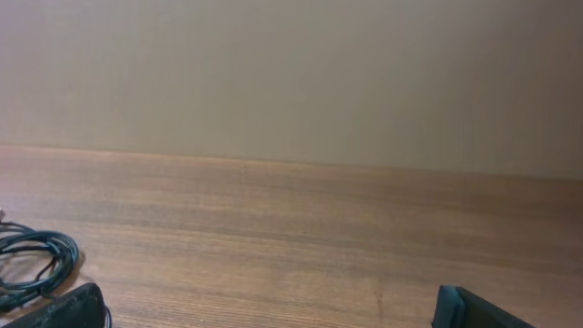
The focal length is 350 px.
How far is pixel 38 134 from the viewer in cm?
65.4

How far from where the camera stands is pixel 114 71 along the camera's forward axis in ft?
1.94

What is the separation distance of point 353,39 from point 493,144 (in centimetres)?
29.1

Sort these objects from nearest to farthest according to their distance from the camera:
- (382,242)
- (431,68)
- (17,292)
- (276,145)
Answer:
(17,292)
(382,242)
(431,68)
(276,145)

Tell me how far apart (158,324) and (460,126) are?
0.53 metres

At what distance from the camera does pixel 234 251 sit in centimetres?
39.4

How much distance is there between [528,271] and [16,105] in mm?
843

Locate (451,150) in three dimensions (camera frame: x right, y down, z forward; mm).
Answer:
(270, -22, 602)

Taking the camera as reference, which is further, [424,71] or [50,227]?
[424,71]

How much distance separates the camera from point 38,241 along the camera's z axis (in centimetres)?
37.6

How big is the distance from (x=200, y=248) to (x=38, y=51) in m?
0.48

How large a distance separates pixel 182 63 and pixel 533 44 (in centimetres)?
53.3

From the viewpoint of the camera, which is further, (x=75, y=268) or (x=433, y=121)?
(x=433, y=121)

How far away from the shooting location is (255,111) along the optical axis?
60.1cm

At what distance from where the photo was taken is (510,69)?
1.775 feet

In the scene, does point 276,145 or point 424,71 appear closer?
point 424,71

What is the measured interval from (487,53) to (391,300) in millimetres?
404

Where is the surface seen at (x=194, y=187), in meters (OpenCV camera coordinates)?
(-0.149, 0.036, 0.533)

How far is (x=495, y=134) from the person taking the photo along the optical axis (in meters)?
0.58

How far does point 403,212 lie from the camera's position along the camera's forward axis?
488 mm

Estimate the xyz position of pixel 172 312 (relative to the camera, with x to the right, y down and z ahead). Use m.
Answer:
(-0.109, 0.136, 0.310)

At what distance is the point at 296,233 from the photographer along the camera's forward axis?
0.43m

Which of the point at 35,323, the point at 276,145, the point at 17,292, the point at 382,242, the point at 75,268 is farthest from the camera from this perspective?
the point at 276,145
